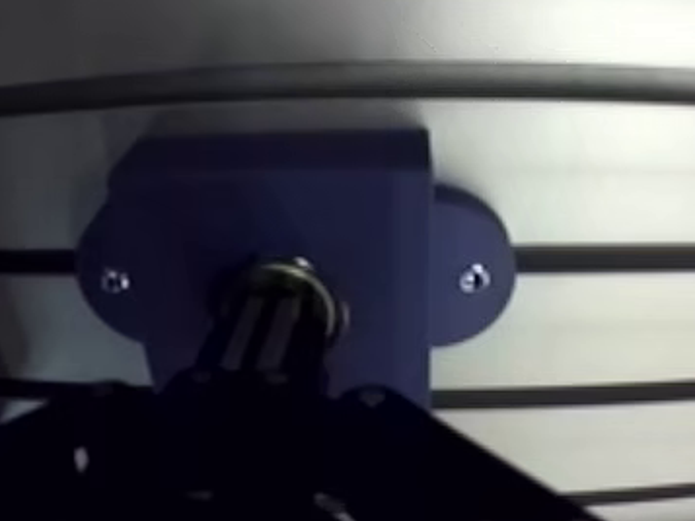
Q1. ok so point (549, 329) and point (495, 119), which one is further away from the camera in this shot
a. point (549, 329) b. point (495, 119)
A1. a.

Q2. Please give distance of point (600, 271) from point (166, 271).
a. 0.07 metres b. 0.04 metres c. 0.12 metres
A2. c.

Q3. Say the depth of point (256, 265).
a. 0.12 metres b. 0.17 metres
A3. b.

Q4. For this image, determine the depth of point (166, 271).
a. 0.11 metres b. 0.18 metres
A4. b.

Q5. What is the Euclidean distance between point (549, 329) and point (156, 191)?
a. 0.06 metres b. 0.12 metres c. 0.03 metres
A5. b.

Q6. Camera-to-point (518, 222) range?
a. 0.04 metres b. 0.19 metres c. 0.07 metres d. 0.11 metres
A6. b.

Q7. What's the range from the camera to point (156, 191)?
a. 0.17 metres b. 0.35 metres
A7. a.

